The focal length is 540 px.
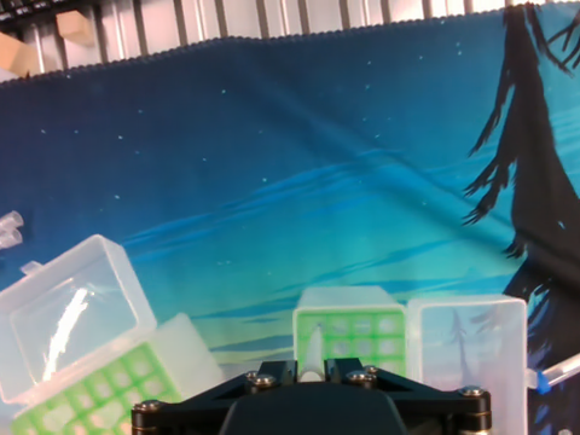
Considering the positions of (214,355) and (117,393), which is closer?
(117,393)

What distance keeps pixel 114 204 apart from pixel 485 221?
368mm

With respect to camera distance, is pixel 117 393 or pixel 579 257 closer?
pixel 117 393

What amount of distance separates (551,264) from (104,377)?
415mm

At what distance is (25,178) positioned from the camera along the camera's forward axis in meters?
0.559

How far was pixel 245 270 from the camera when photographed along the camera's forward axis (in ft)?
1.809

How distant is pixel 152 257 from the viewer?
0.555 meters

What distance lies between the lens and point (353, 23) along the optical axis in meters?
0.538

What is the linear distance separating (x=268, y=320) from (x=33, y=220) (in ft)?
0.838

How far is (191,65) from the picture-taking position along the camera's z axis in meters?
0.547

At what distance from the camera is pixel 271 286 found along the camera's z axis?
551mm

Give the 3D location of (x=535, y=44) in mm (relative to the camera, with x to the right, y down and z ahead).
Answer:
(241, -170, 528)

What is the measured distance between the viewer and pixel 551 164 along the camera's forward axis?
0.531m

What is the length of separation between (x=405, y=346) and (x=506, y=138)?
248 mm

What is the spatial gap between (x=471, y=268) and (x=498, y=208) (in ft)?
0.215

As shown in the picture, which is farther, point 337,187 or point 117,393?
point 337,187

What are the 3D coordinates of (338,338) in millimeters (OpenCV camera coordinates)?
(37, 93, 414)

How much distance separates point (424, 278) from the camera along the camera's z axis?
0.541 m

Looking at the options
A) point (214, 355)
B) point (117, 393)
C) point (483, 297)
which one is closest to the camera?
point (117, 393)

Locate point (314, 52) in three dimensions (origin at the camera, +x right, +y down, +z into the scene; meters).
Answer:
(0.025, -0.162, 0.540)

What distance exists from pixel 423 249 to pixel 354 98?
0.542ft

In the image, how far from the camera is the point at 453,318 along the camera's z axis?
1.776 feet

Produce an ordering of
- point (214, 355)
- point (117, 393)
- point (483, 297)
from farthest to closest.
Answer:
point (214, 355), point (483, 297), point (117, 393)
